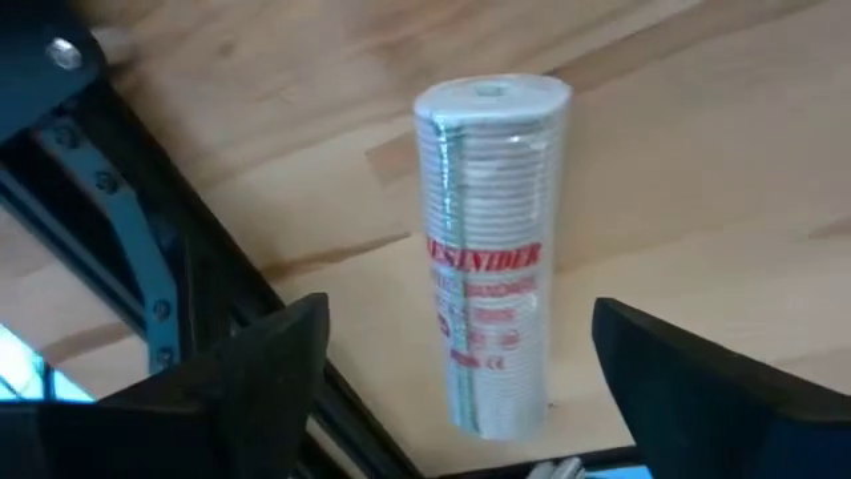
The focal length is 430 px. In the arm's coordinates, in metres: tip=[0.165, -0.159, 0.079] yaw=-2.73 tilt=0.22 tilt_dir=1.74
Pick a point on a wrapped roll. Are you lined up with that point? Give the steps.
Wrapped roll: at (491, 253)
Going straight down, the gripper lands at: (465, 241)
Offset right in the picture ≈ 0.009 m
Offset up in the picture ≈ -0.004 m
Picture right, in the arm's axes = (cos(yaw), sin(yaw)) = (cos(-2.73), sin(-2.73)) = (-0.916, -0.400)
Picture up, in the arm's axes = (-sin(yaw), cos(yaw)) = (0.400, -0.916)
Move = offset right × picture right + offset up × picture up = 0.009 × (-0.916, -0.400) + (-0.004) × (0.400, -0.916) = (-0.010, 0.000) m
Target = tip + move = (0.165, -0.159) + (-0.010, 0.000) = (0.155, -0.159) m
Length of the move = √((-0.010)² + 0.000²) = 0.010 m
Lined up (within 0.02 m)? 0.010 < 0.02, so yes
